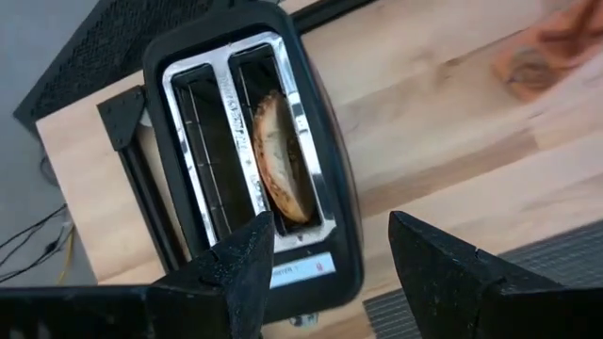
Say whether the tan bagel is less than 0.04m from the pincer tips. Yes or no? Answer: no
